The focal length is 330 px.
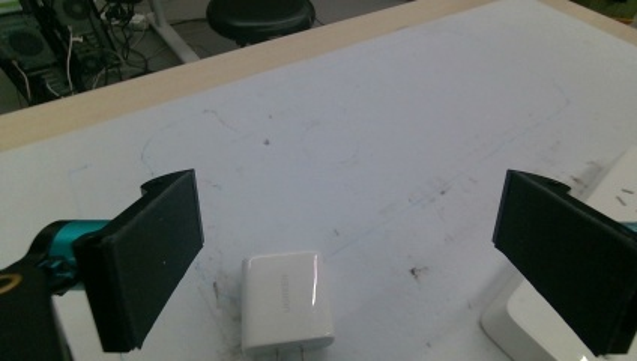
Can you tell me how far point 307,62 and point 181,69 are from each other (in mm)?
133

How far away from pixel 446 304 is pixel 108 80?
1.556 meters

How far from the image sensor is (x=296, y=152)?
0.274 m

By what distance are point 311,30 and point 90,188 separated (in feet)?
0.989

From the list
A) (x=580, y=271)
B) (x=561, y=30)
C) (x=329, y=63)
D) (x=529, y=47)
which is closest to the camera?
(x=580, y=271)

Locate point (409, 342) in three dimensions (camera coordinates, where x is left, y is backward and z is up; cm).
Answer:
(-5.3, -18.9, -9.4)

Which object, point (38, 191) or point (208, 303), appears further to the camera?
point (38, 191)

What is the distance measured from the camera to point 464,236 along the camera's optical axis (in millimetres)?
235

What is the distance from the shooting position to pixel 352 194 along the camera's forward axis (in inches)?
9.88

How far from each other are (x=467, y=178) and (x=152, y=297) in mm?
257

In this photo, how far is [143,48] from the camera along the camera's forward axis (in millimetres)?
1487

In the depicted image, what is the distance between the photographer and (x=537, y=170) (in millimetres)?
281

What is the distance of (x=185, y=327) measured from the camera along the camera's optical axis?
18.5 centimetres

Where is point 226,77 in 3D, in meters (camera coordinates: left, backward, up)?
(0.095, -0.333, 0.105)

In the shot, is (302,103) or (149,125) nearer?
(149,125)

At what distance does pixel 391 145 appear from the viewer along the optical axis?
28.7 cm

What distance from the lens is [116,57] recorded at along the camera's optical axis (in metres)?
1.337
